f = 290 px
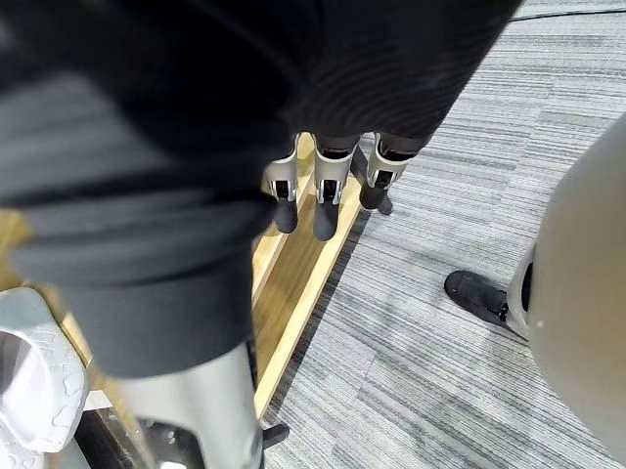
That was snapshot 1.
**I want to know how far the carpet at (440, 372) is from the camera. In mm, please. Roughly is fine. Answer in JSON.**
{"answer_mm": 513}

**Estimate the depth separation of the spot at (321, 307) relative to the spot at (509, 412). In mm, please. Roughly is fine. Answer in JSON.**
{"answer_mm": 203}

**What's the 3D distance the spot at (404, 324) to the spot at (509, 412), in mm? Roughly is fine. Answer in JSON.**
{"answer_mm": 200}

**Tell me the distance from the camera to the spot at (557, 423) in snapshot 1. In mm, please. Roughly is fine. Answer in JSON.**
{"answer_mm": 429}

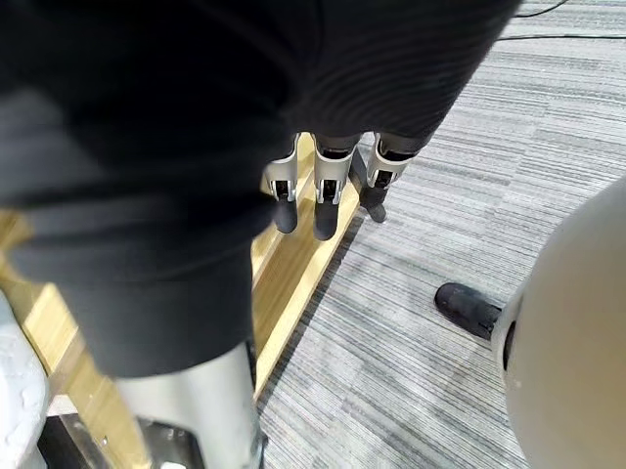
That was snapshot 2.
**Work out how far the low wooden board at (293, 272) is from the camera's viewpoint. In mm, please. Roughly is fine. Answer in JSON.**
{"answer_mm": 554}

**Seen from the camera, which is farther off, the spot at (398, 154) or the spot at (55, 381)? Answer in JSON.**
{"answer": "spot at (55, 381)"}

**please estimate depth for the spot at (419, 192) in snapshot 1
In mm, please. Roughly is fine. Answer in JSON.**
{"answer_mm": 614}

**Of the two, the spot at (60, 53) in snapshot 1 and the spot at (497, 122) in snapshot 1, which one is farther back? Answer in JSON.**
{"answer": "spot at (497, 122) in snapshot 1"}

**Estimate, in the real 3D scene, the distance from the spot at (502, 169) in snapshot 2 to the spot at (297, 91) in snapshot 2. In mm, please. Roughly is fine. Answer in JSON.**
{"answer_mm": 622}

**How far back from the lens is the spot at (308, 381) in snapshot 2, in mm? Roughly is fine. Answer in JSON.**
{"answer_mm": 592}

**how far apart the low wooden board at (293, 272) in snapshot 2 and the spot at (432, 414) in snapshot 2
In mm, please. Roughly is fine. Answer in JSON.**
{"answer_mm": 333}

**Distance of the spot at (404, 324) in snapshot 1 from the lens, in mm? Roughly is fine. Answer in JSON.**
{"answer_mm": 561}

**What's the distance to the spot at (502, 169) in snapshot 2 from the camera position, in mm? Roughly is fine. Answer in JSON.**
{"answer_mm": 547}

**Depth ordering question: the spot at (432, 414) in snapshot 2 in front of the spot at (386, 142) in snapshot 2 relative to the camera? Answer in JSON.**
{"answer": false}

